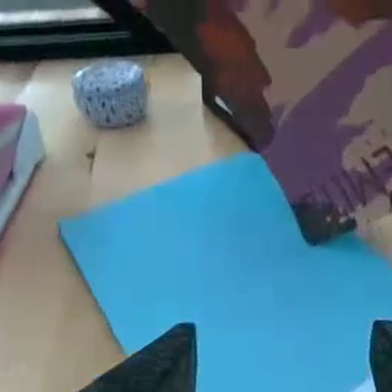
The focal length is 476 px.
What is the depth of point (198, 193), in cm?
33.8
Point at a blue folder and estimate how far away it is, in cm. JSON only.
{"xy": [249, 322], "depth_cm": 25.3}
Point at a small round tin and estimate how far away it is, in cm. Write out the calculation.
Location: (108, 91)
Edges: (73, 93), (147, 93)
Apparent size = 147 - 73 = 74 px
Real size ≈ 5.9 cm
Distance = focal length * real size / apparent size = 476 * 5.9 / 74 = 38.0 cm
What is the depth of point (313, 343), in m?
0.242
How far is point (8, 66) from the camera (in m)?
0.516
